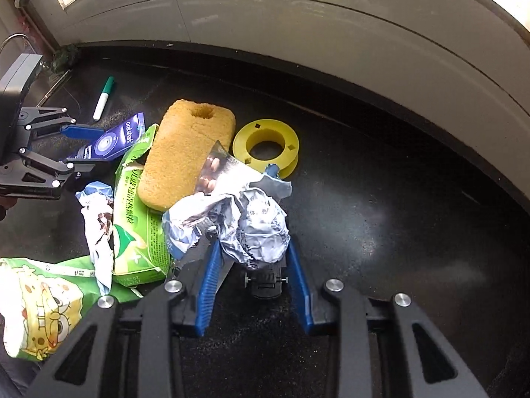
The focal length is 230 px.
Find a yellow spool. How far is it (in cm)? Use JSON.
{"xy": [262, 130], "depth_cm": 20.0}
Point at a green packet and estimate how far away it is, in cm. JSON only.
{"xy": [141, 256], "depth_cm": 14.1}
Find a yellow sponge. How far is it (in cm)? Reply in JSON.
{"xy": [189, 130], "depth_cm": 18.2}
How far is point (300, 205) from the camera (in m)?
0.185
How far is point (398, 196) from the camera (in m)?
0.177
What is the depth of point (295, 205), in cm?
18.6
